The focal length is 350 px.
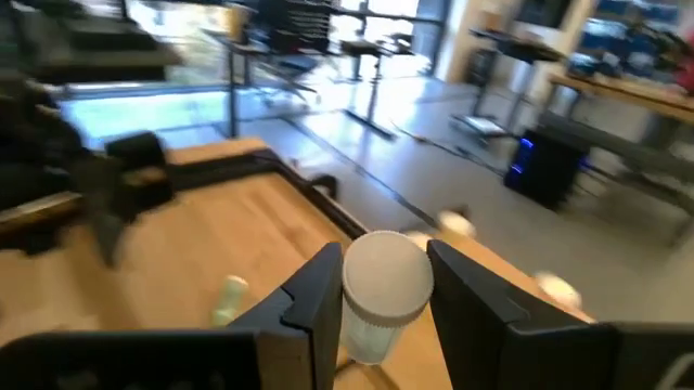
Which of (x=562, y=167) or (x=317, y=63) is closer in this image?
(x=562, y=167)

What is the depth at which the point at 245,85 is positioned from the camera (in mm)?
3726

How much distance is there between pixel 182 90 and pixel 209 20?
71.4 cm

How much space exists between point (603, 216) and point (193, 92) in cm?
374.8

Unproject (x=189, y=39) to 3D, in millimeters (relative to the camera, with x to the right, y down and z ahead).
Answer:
(-1539, -1449, 3250)

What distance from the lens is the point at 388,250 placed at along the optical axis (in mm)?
99

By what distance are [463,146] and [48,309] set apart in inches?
127.85

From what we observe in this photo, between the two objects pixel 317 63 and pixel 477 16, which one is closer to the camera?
pixel 477 16

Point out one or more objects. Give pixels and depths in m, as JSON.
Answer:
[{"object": "white cap", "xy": [387, 281], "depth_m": 0.093}]

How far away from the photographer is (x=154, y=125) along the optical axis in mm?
2776

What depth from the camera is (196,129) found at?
2.807m

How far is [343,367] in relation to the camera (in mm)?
403

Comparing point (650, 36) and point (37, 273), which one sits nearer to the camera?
point (37, 273)

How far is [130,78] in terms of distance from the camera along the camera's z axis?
0.861 meters

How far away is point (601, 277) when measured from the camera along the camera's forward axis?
1983 mm

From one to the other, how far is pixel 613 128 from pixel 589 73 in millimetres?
550

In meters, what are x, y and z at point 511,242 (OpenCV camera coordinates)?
(0.968, 0.292, 2.162)

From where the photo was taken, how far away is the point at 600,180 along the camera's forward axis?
112.97 inches
